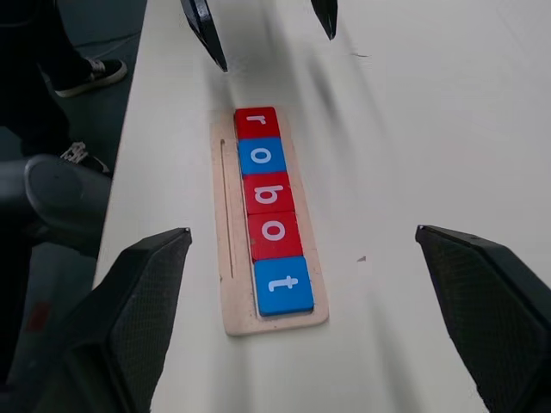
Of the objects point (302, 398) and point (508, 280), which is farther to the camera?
point (302, 398)

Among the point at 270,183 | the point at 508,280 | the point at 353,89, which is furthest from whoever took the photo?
the point at 353,89

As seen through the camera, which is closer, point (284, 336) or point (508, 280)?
point (508, 280)

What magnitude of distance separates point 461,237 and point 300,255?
0.12 m

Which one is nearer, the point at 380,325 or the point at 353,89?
the point at 380,325

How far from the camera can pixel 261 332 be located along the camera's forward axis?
18.6cm

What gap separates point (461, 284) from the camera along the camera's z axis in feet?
0.27

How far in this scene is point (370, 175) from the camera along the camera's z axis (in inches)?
9.71

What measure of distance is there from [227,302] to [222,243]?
0.04 metres

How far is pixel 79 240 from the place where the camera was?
0.41 m

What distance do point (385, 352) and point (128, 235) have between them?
0.17m

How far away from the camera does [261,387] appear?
0.18 m

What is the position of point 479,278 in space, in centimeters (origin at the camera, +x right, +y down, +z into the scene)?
(4.7, 1.6, 7.5)

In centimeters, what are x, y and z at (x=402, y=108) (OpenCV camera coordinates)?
(11.1, -8.4, 28.6)

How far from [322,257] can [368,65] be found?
0.20 m

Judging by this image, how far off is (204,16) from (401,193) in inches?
7.01

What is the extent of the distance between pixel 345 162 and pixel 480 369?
18.9cm

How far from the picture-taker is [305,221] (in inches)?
8.62

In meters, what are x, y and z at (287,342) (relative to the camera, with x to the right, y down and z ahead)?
(0.009, 0.075, 0.187)

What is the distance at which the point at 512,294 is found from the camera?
0.07 meters

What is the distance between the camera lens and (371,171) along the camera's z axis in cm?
24.8

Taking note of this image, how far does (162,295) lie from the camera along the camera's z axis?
3.14 inches

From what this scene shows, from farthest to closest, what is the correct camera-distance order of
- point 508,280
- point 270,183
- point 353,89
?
point 353,89
point 270,183
point 508,280
